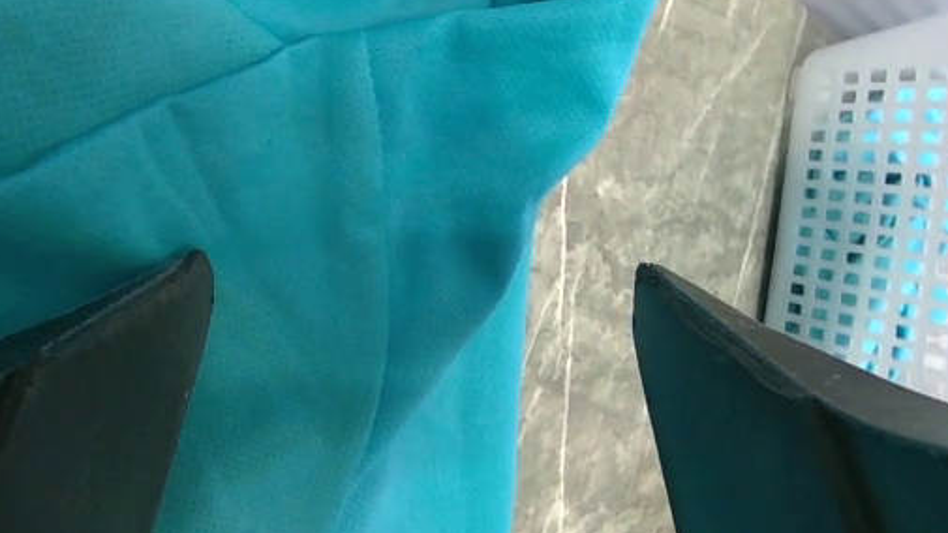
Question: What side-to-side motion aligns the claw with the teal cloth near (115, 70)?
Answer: Just about 2.2 inches left.

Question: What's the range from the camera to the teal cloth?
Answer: It's roughly 5.3 inches from the lens.

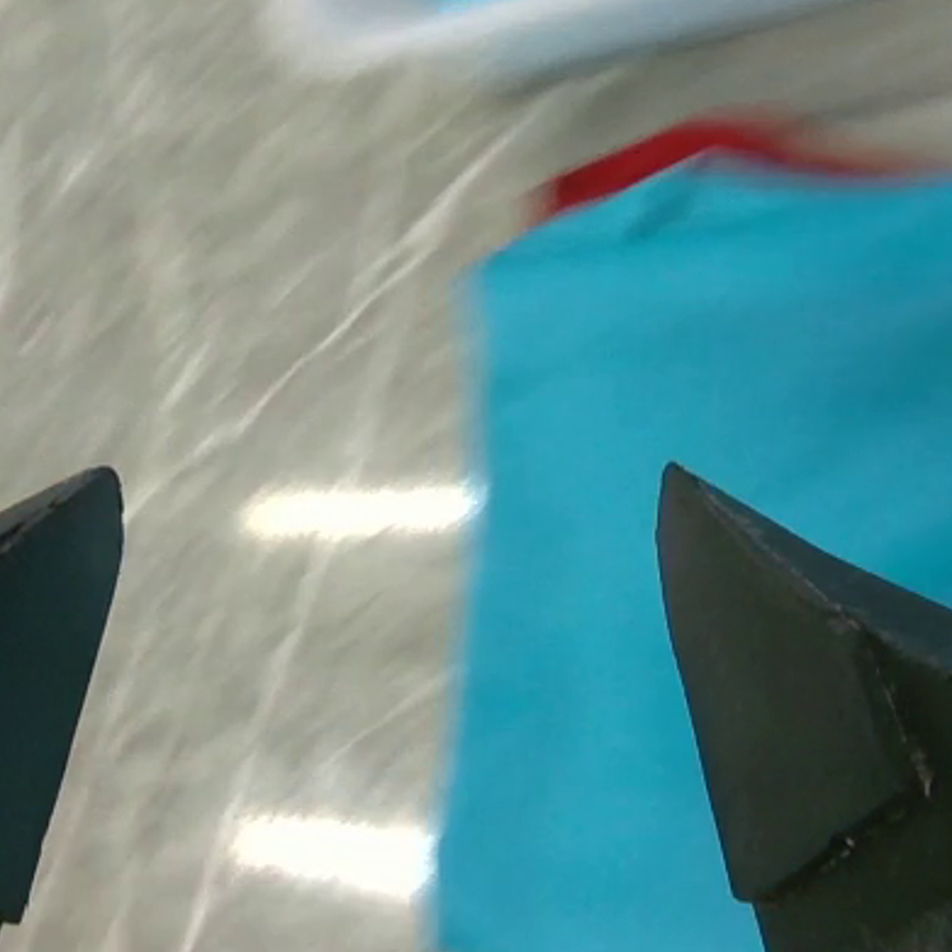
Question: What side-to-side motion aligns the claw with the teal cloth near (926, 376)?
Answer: Just about 4.9 inches right.

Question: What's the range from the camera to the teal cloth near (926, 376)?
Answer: It's roughly 8.9 inches from the lens.

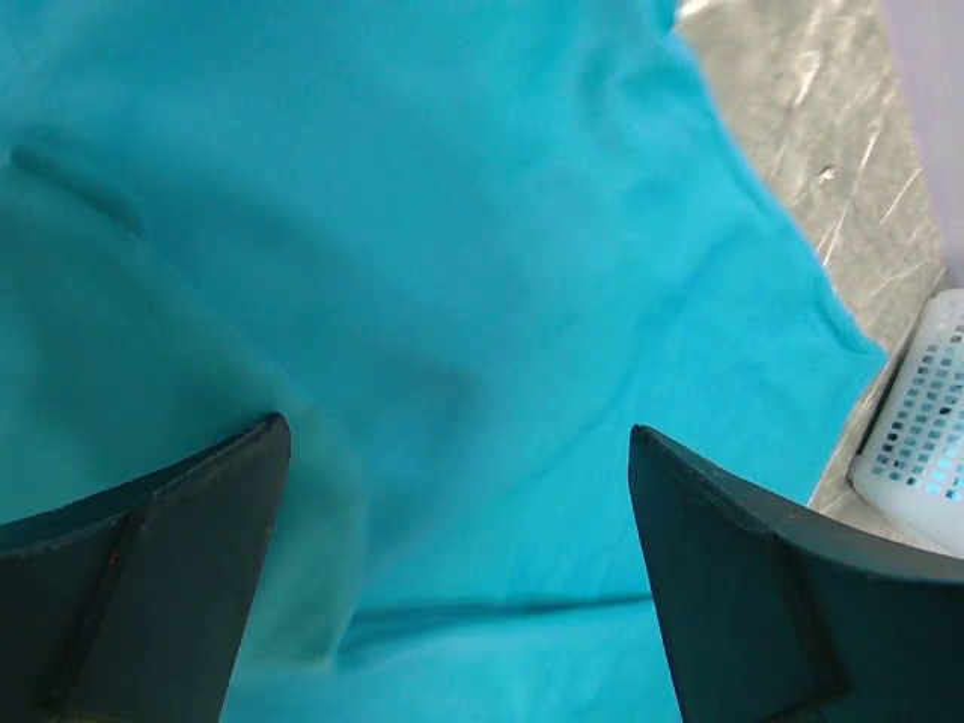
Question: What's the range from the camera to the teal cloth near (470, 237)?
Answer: It's roughly 7.7 inches from the lens.

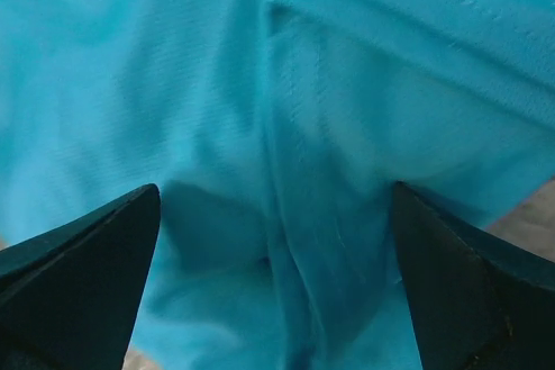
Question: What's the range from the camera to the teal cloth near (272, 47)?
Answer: It's roughly 4.9 inches from the lens.

